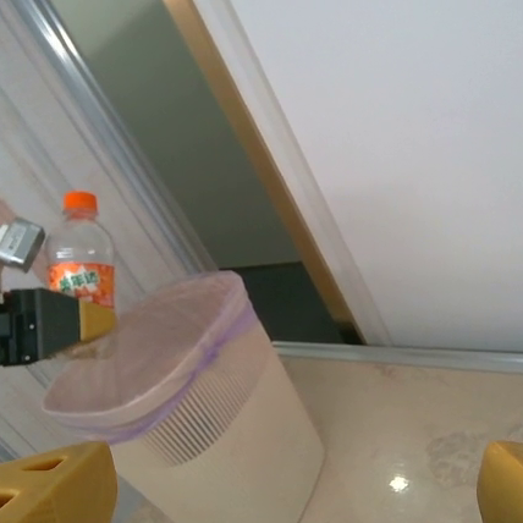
Q: Of the two sideways gaps around the orange cap at (77, 201), is the gap to the left border the larger one? Format: JSON
A: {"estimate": "no"}
Q: Which side of the orange cap at (77, 201) is its far side from the gripper, left or right, as the camera sees it? Format: JSON
A: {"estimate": "left"}
